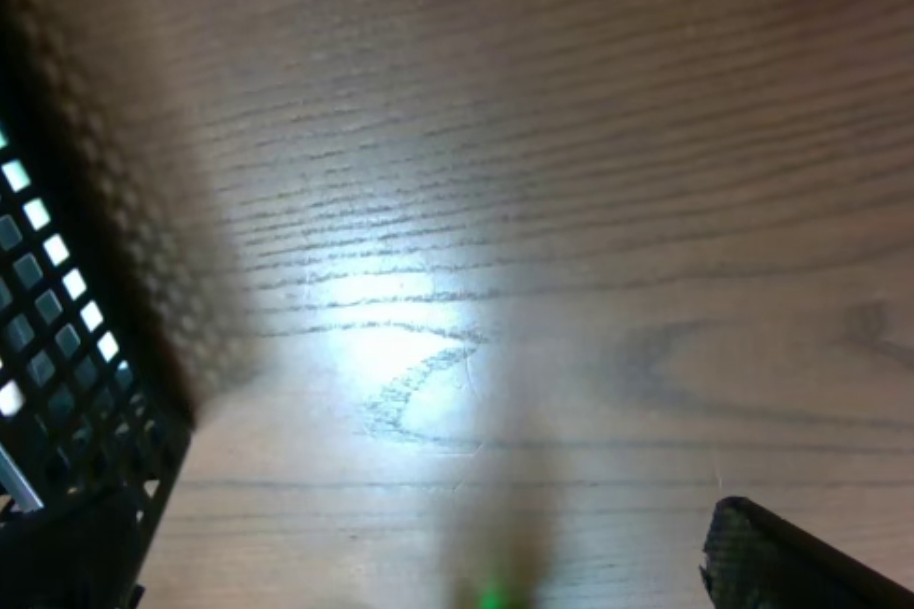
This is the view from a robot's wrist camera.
left/right shift for the black basket at (0, 402) = Left: 4.3 inches
the black basket at (0, 402) approach depth from fingertips = 2.3 inches
